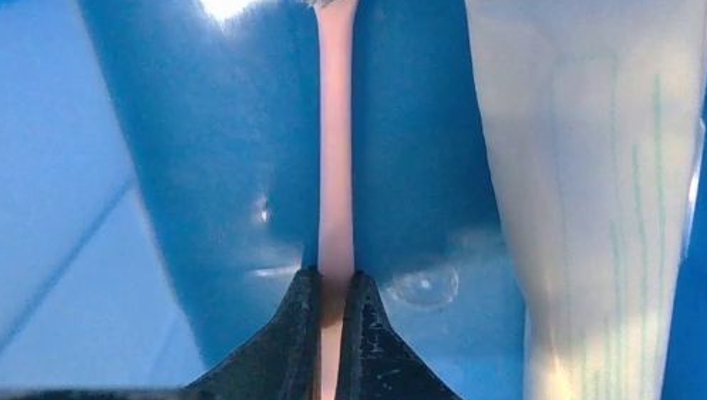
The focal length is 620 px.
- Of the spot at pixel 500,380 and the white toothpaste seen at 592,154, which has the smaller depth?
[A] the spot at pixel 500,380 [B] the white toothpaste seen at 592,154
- B
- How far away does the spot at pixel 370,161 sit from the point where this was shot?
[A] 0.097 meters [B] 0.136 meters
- B
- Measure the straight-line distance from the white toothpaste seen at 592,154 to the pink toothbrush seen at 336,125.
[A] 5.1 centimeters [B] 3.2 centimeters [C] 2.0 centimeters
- A
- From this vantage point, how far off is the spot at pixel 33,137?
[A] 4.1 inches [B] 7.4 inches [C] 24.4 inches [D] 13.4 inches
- A
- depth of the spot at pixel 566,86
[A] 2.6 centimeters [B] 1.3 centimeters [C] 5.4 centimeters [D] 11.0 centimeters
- D
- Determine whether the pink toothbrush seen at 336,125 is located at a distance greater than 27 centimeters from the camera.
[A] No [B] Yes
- A
